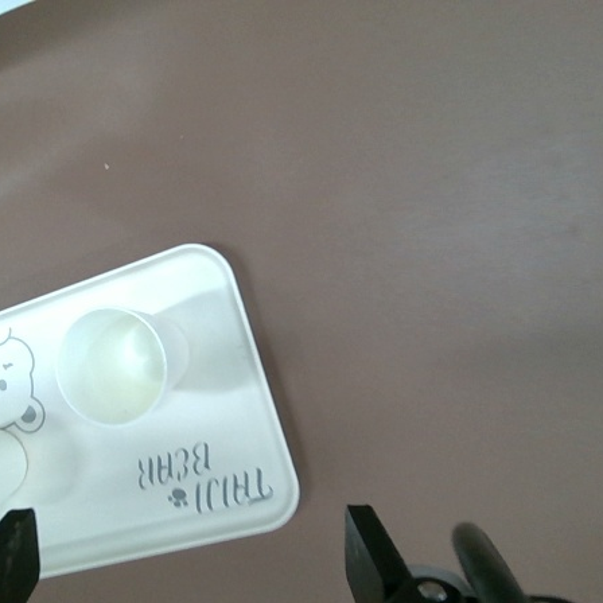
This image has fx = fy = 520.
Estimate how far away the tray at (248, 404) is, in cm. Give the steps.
Physical size ~ 22.4 cm
Opposite edges: (57, 292), (138, 557)
Size in the image = sqrt((138 - 57)**2 + (557 - 292)**2) = 277 px
Distance = focal length * physical size / size in the image = 520 * 22.4 / 277 = 42.1 cm
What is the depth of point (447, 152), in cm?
35.5
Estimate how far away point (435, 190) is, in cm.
35.8
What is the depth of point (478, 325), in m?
0.357
